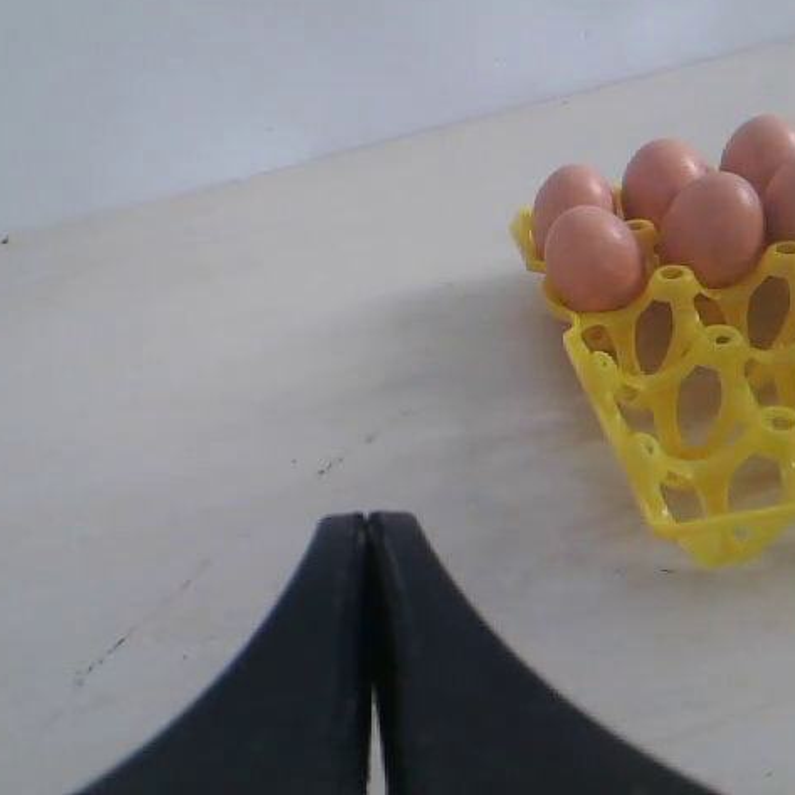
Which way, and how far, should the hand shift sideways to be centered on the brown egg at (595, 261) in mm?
102 right
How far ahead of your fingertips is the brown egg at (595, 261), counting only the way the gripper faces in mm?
246
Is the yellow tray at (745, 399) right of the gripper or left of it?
right
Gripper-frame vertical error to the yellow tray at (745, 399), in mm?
52 down
